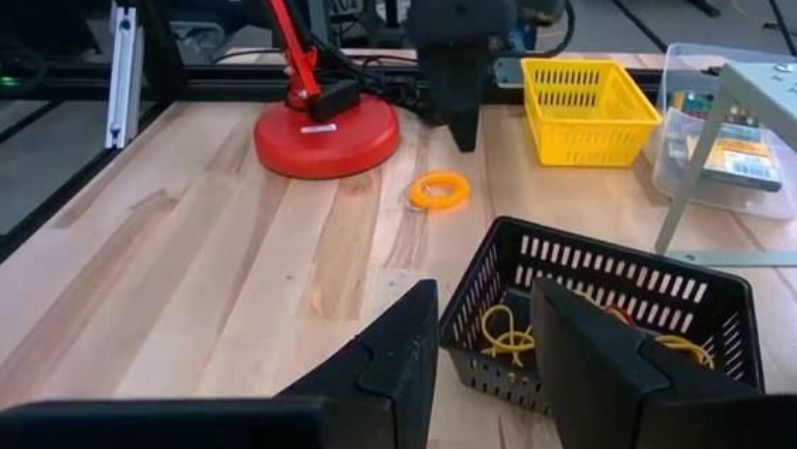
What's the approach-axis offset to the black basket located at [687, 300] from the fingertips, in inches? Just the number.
5.9

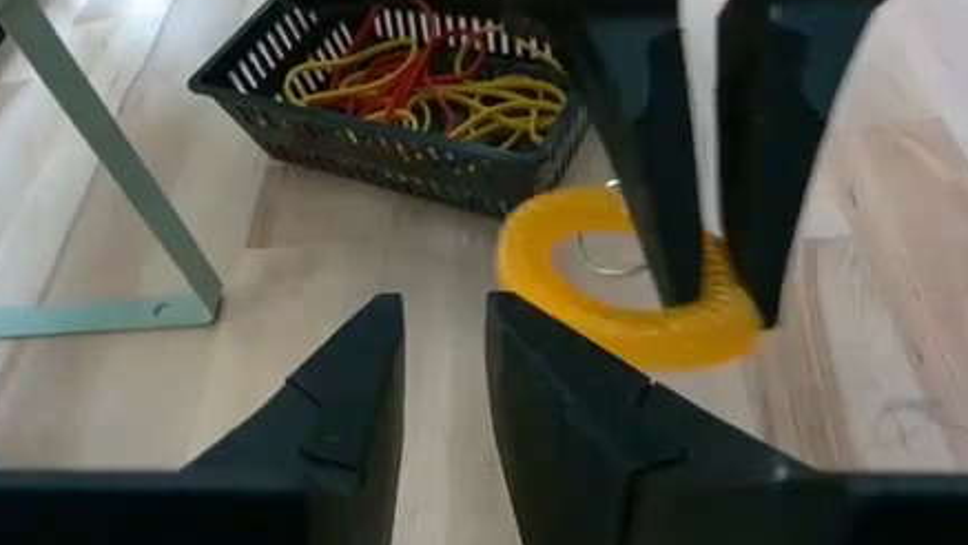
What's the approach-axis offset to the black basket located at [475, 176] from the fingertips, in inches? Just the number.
5.6

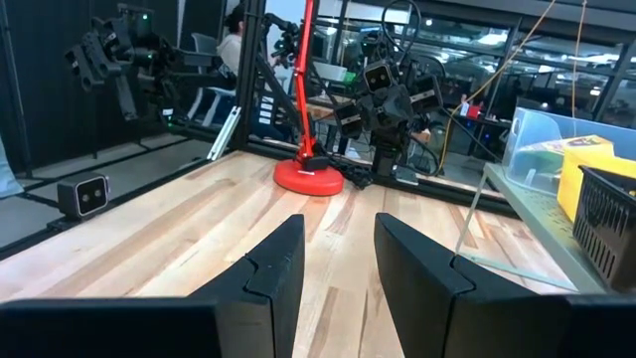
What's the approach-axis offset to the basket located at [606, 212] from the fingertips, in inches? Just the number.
3.1

